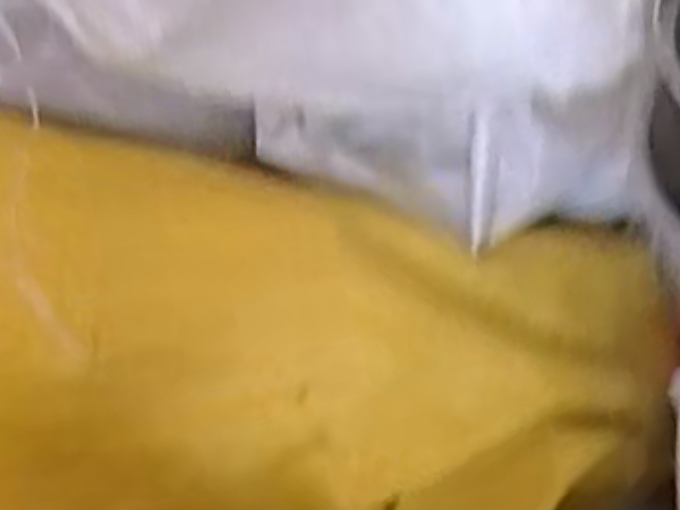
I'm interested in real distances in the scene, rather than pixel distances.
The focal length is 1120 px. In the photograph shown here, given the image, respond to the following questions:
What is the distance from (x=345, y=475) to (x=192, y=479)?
2.71 inches

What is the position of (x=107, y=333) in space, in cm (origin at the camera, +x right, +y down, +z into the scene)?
(-9.8, 3.4, 48.9)

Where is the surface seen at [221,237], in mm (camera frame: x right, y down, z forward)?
(-51, -7, 504)

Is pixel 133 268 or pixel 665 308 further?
pixel 665 308

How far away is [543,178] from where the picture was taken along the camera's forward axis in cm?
59.6

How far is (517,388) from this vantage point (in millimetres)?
525

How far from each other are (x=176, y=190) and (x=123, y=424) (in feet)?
0.35

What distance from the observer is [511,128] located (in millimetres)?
559

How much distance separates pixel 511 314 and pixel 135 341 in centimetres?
18.3

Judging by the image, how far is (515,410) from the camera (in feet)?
1.70

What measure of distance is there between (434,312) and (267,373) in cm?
8.3

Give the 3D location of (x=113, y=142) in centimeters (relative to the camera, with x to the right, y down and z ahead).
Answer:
(-10.5, -5.2, 54.5)

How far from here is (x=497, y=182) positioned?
575 millimetres

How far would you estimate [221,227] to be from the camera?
0.51m

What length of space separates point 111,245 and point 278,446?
0.373ft

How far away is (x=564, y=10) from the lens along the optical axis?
0.51 metres

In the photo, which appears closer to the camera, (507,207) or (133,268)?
(133,268)

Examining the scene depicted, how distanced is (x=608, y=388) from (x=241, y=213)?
0.673 ft

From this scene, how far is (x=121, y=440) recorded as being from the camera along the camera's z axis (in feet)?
1.64

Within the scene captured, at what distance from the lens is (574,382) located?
1.803 feet
